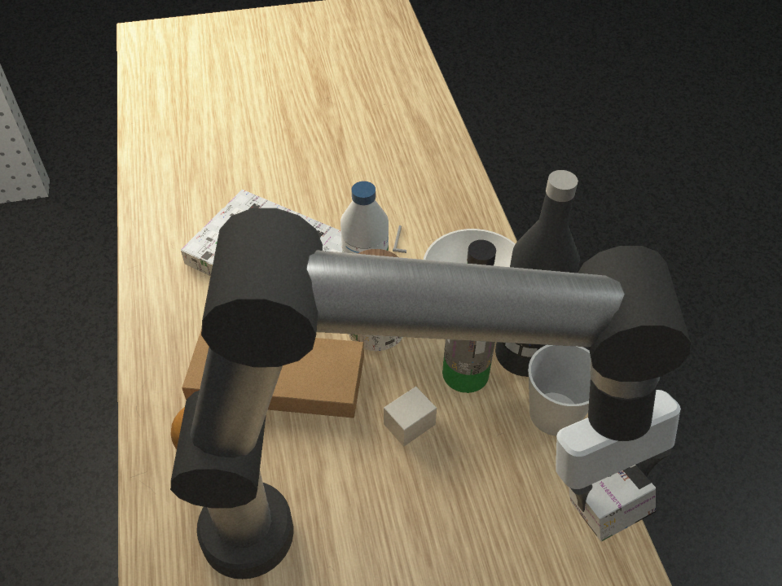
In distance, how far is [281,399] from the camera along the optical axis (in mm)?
968

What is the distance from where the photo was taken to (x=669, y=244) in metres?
2.351

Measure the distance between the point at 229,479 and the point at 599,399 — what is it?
0.331 meters

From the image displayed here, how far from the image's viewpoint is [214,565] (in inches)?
33.18

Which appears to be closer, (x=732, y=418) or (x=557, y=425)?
(x=557, y=425)

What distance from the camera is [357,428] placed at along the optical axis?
38.38 inches

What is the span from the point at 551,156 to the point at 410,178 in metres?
1.449

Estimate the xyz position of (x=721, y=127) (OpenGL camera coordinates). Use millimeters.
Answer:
(1117, 561, -2707)

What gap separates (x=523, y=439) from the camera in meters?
0.966

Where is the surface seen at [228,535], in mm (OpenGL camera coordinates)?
(-167, -249, -820)

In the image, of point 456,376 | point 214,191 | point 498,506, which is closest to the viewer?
point 498,506

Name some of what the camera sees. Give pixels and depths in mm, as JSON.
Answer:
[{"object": "block", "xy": [410, 416], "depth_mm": 941}, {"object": "cup", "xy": [560, 385], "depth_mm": 994}]

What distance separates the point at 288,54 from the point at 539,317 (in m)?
1.046

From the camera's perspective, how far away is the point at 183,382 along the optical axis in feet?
3.338

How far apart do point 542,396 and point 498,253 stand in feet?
0.954

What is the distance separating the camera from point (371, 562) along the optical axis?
0.867m

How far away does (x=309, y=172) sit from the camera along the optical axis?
4.191ft
